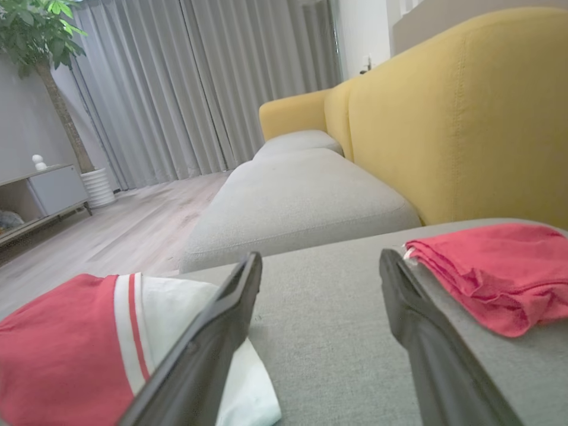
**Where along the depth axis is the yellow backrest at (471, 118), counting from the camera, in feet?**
1.6

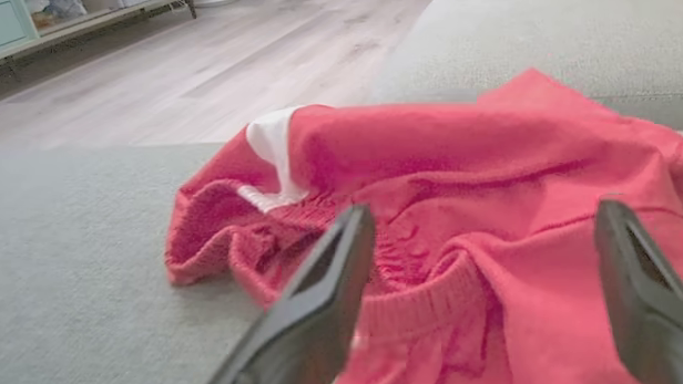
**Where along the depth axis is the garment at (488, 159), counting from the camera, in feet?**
0.7

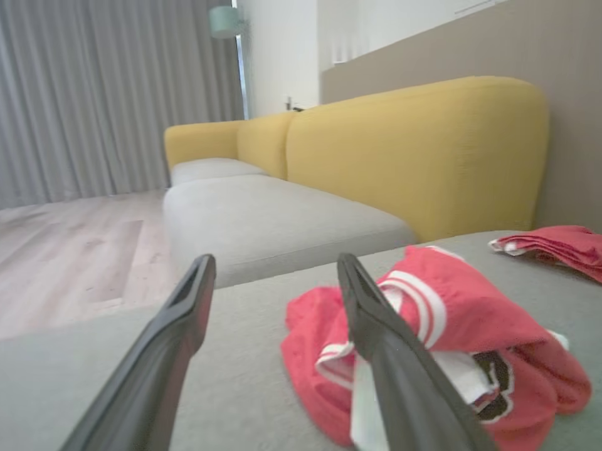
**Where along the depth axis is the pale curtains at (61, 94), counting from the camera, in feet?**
9.3

